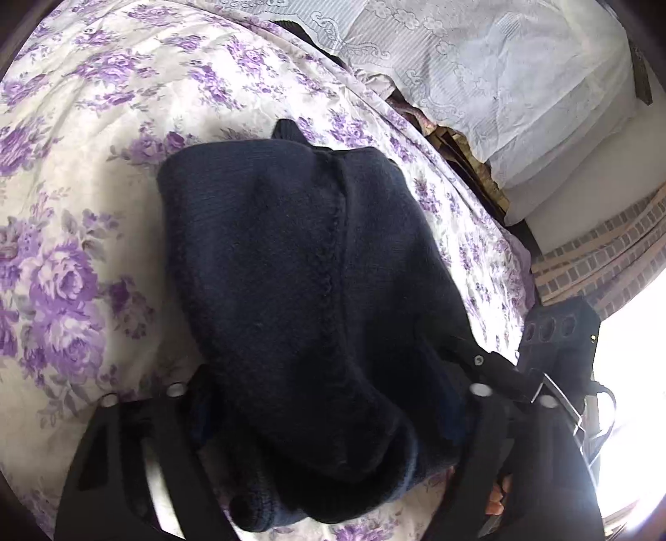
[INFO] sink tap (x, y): Not in the image
[INFO] depth at pixel (239, 407): 3 in
